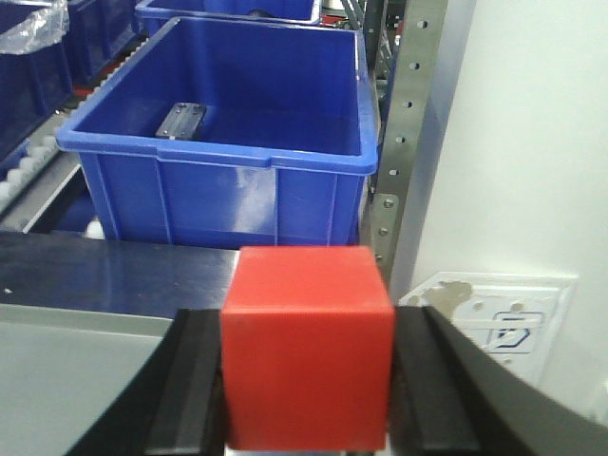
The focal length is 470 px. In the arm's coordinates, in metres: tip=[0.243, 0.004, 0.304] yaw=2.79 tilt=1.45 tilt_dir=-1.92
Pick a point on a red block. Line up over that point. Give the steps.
Red block: pixel (309, 322)
Spot straight below the gripper: (303, 330)
Error right in the picture ≈ 0.000 m
Error up in the picture ≈ -0.022 m
Picture right, in the arm's axes = (cos(yaw), sin(yaw)) = (cos(2.79), sin(2.79)) = (-0.939, 0.344)
Picture up, in the arm's axes = (-sin(yaw), cos(yaw)) = (-0.344, -0.939)
Move = error right · picture right + error up · picture up = 0.000 · (-0.939, 0.344) + (-0.022) · (-0.344, -0.939) = (0.008, 0.021) m
Goal = tip + move = (0.243, 0.004) + (0.008, 0.021) = (0.251, 0.025) m
Distance to move = √(0.008² + 0.021²) = 0.022 m
Lined up before the move (within 0.02 m)? 0.022 ≥ 0.02, so no
